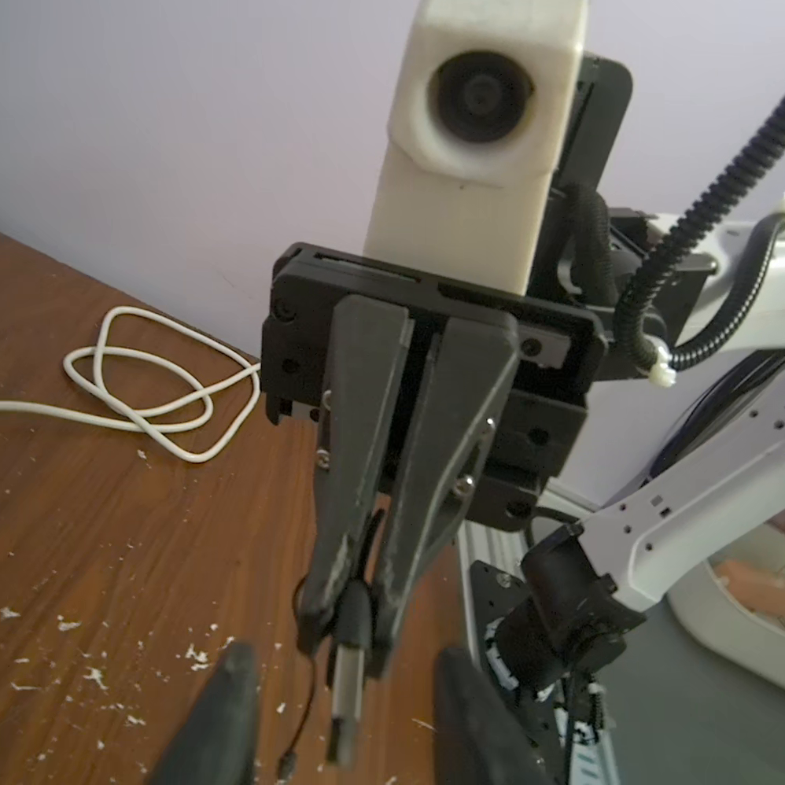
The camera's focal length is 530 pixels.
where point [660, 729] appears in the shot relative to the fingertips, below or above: below
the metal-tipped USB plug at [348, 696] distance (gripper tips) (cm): 0.7
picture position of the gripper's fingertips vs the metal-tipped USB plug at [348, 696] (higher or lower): higher
